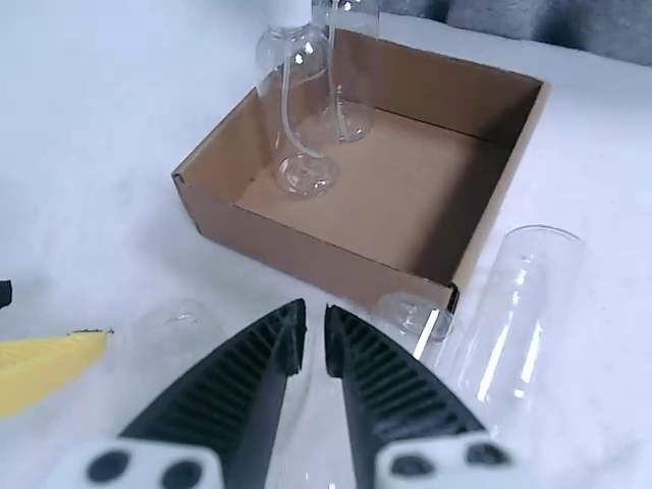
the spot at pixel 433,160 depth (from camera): 11.9 in
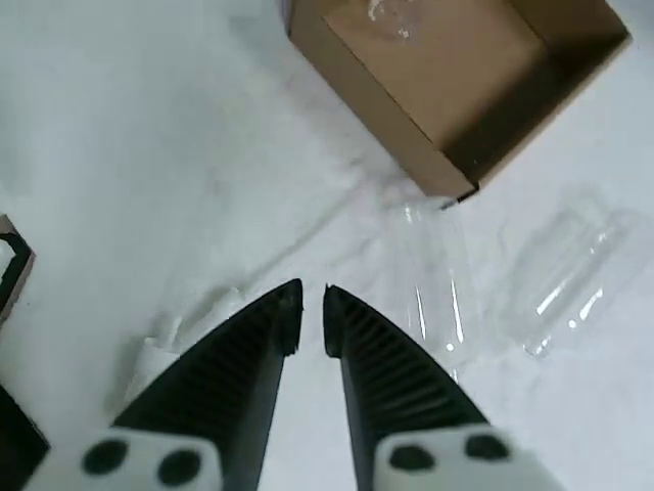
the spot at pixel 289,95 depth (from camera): 11.9 in
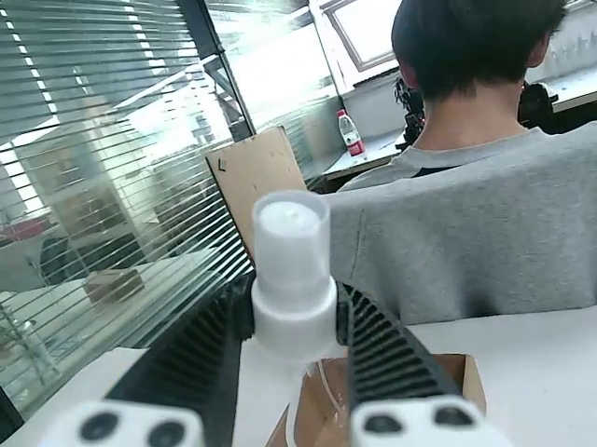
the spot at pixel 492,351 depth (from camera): 16.9 in
